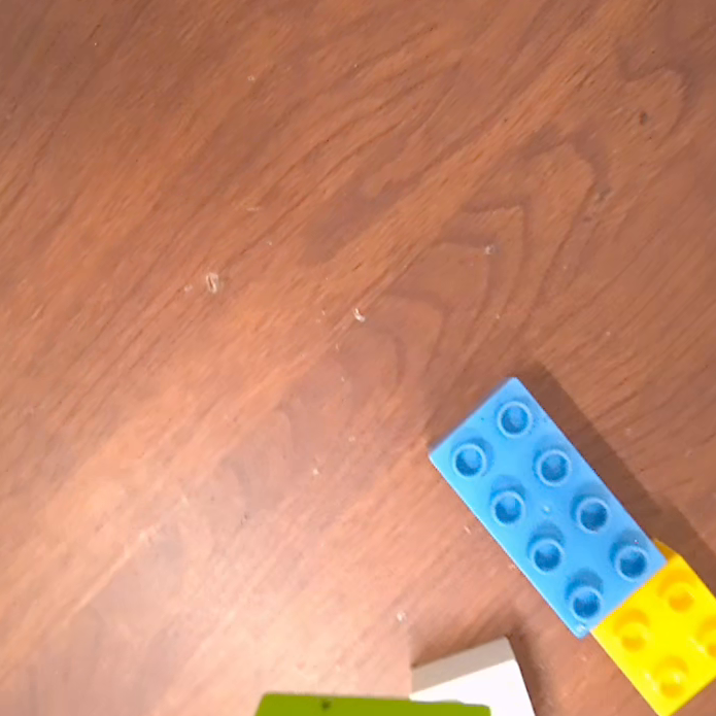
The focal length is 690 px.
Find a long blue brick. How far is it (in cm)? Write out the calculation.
Position in the image: (514, 470)
Edges: (470, 416), (624, 600)
Apparent size = √((624 − 470)² + (600 − 416)²) = 240 px
Real size ≈ 6.3 cm
Depth = focal length × real size / apparent size = 690 × 6.3 / 240 = 18.1 cm
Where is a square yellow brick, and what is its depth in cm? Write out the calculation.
Position in the image: (672, 638)
Edges: (619, 667), (709, 591)
Apparent size = √((709 − 619)² + (667 − 591)²) = 118 px
Real size ≈ 3.1 cm
Depth = focal length × real size / apparent size = 690 × 3.1 / 118 = 18.1 cm
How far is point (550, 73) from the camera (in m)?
0.195
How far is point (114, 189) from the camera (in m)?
0.200
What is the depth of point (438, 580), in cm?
20.9
